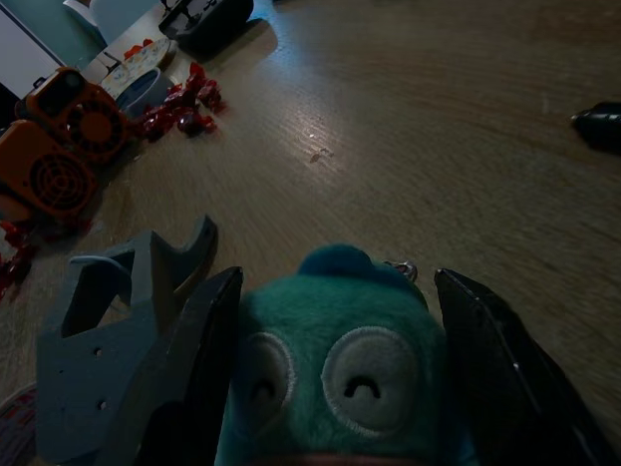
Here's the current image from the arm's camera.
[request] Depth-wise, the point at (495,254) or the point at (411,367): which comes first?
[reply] point at (411,367)
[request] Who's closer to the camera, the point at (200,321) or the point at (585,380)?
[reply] point at (200,321)
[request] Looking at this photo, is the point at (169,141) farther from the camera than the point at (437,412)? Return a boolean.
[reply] True
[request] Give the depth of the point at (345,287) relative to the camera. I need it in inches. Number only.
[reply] 4.2
